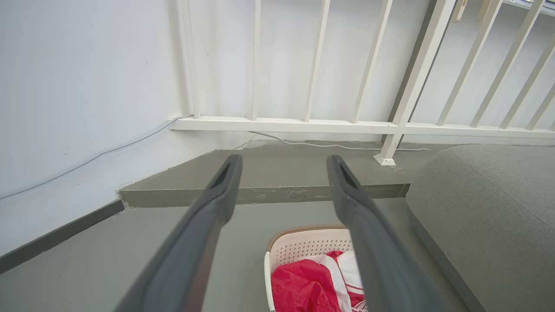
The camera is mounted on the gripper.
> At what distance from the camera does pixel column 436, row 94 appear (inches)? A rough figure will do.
around 39 in
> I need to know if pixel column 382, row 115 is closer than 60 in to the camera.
yep
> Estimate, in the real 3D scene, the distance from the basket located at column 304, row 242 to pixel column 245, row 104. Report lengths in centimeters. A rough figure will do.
around 64 cm
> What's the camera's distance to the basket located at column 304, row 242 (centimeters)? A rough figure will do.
around 52 cm
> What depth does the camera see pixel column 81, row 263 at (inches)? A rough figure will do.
around 20 in
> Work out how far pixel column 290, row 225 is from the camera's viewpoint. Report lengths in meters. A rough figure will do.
around 0.68 m
